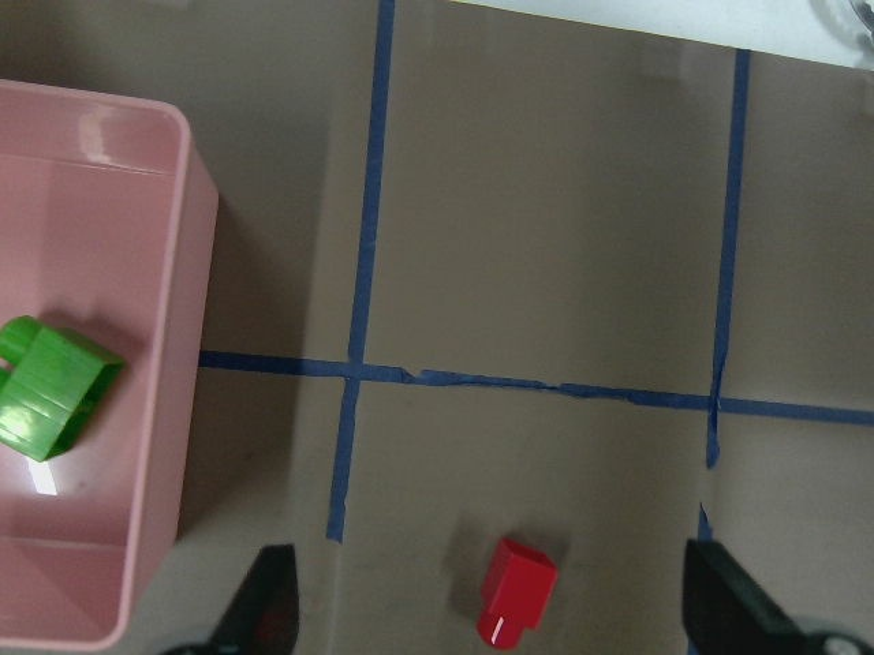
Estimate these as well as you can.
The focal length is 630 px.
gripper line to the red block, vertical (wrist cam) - down 10.7 cm
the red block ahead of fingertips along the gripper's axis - 19.7 cm
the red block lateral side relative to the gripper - right
